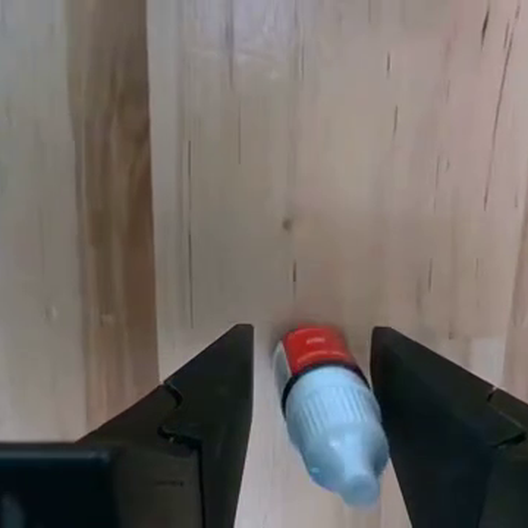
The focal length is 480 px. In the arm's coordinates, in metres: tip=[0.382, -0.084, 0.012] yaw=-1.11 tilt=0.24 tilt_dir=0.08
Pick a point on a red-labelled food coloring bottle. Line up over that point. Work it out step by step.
Red-labelled food coloring bottle: at (324, 411)
Spot straight below the gripper: (321, 351)
Offset right in the image ≈ -0.003 m
Offset up in the image ≈ -0.004 m
Image right, in the arm's axes = (cos(yaw), sin(yaw)) = (cos(-1.11), sin(-1.11)) = (0.445, -0.896)
Image up, in the arm's axes = (-sin(yaw), cos(yaw)) = (0.896, 0.445)
Move = offset right · image right + offset up · image up = -0.003 · (0.445, -0.896) + (-0.004) · (0.896, 0.445) = (-0.005, 0.001) m
New position = tip + move = (0.382, -0.084) + (-0.005, 0.001) = (0.377, -0.083) m
Length of the move = √((-0.005)² + 0.001²) = 0.005 m
Lined up to begin with (within 0.02 m)? 0.005 < 0.02, so yes
